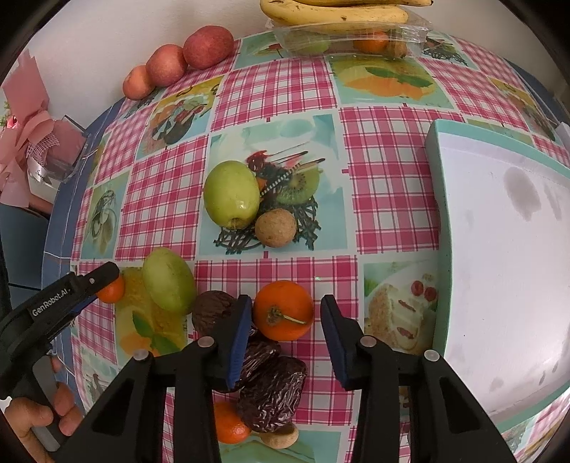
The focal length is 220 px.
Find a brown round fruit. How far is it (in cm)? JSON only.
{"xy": [275, 227], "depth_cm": 13.0}
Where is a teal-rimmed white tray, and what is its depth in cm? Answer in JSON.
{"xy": [437, 178], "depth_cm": 11.2}
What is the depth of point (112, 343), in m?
0.176
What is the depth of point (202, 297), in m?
0.130
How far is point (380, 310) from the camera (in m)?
0.126
